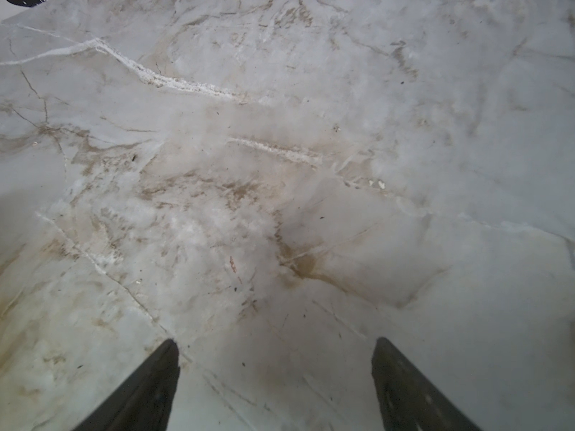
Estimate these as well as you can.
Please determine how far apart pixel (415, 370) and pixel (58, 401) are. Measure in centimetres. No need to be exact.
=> 18 centimetres
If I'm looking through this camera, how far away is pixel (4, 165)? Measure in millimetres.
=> 196 millimetres
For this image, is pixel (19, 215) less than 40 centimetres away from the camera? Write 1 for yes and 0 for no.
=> 1
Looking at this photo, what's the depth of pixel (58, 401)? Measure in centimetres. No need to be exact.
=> 13 centimetres
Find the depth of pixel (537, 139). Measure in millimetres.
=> 142 millimetres
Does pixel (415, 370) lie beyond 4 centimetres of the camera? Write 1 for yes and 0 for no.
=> 1
